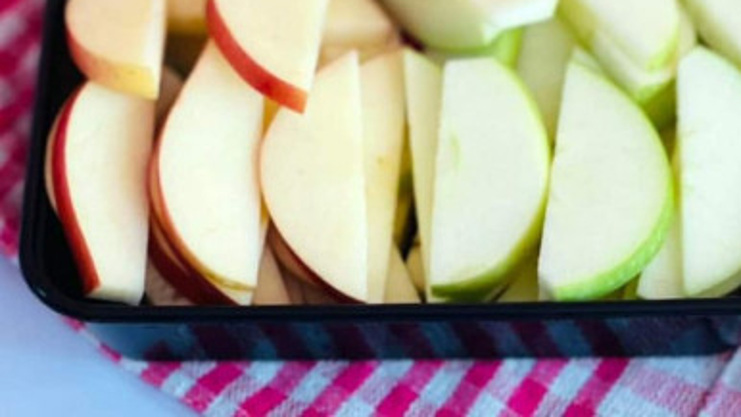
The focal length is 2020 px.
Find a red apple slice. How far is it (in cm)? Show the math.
Location: (214, 173)
Edges: (208, 45), (217, 283)
Apparent span = √((217 − 208)² + (283 − 45)²) = 238 px
True span ≈ 5.2 cm
Depth = focal length × true span ÷ apparent span = 2020 × 5.2 ÷ 238 = 44.1 cm
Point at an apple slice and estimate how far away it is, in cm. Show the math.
Location: (728, 171)
Edges: (726, 60), (730, 289)
Apparent span = √((730 − 726)² + (289 − 60)²) = 229 px
True span ≈ 5.0 cm
Depth = focal length × true span ÷ apparent span = 2020 × 5.0 ÷ 229 = 44.1 cm
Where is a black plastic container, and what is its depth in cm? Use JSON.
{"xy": [413, 321], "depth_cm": 41.9}
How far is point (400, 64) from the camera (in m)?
0.465
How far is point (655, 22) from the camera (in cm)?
46.0
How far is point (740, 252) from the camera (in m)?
0.433
